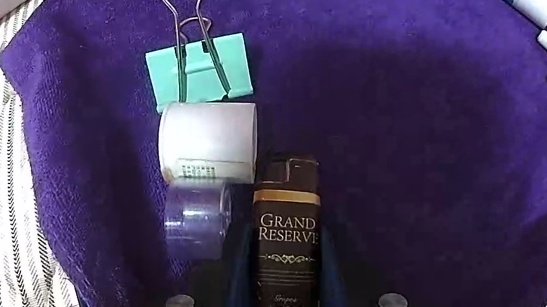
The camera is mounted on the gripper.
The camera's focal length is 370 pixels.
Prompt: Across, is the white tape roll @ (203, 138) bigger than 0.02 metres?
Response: yes

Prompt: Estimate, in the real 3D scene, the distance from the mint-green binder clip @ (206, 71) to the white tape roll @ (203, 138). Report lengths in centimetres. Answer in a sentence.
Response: The real-world distance between the mint-green binder clip @ (206, 71) and the white tape roll @ (203, 138) is approximately 4.1 centimetres.

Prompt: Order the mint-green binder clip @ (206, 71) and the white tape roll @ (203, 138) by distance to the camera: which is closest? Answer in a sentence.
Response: Between the mint-green binder clip @ (206, 71) and the white tape roll @ (203, 138), the lens is nearest to the white tape roll.

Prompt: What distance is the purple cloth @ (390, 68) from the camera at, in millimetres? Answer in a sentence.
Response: In camera coordinates, the purple cloth @ (390, 68) has a depth of 165 millimetres.

